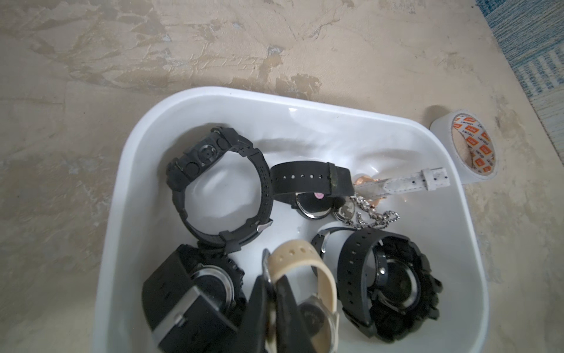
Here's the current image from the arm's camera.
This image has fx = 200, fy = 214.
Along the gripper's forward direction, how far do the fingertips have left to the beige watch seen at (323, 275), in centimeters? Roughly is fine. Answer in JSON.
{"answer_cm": 1}
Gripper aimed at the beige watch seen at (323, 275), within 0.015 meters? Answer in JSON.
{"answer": false}
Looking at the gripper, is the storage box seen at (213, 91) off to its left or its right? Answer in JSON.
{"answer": "left"}
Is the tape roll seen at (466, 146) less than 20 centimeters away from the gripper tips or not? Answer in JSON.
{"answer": false}
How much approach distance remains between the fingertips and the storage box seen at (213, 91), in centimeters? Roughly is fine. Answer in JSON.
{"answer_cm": 6}
